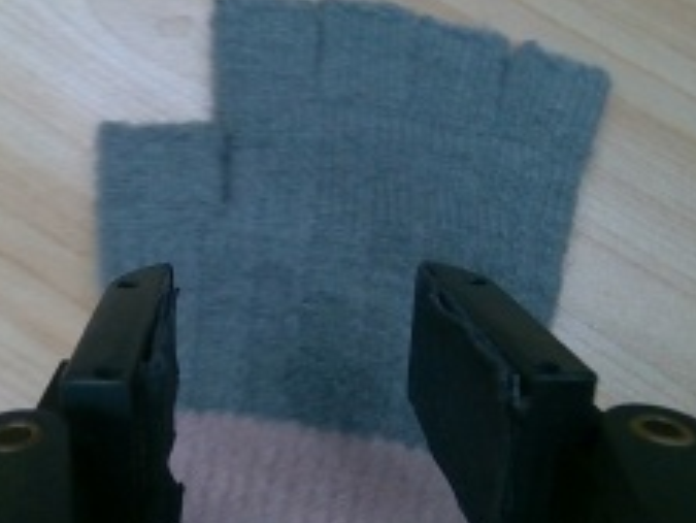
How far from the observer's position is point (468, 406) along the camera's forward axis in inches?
3.30

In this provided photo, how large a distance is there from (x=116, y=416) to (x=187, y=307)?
0.08 meters

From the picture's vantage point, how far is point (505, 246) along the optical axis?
0.16m

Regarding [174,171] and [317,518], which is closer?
[317,518]

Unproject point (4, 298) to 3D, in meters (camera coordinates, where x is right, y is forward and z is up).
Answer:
(-0.079, 0.146, -0.009)

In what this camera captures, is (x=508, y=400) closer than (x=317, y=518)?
Yes

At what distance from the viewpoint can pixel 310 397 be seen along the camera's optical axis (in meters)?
0.14

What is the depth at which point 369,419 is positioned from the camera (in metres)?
0.14

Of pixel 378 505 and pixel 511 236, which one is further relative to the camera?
pixel 511 236

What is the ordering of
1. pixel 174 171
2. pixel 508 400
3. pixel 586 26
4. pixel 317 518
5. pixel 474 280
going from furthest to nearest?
1. pixel 586 26
2. pixel 174 171
3. pixel 317 518
4. pixel 474 280
5. pixel 508 400

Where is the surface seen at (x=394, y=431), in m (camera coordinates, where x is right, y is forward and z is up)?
(0.009, 0.138, -0.034)

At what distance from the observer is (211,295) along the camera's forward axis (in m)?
0.15

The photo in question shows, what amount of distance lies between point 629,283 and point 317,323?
7.5cm

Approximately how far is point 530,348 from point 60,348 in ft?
0.36

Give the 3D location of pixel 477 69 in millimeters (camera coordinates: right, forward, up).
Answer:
(30, 168, 46)

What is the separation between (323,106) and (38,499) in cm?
12.3

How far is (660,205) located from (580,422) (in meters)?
0.12

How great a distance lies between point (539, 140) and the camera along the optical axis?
168 millimetres

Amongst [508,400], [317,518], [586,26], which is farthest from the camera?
[586,26]

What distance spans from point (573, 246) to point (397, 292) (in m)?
0.04

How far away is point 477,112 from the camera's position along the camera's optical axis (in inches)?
6.56

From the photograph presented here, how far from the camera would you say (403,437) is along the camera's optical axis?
5.42 inches

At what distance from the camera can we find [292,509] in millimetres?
132
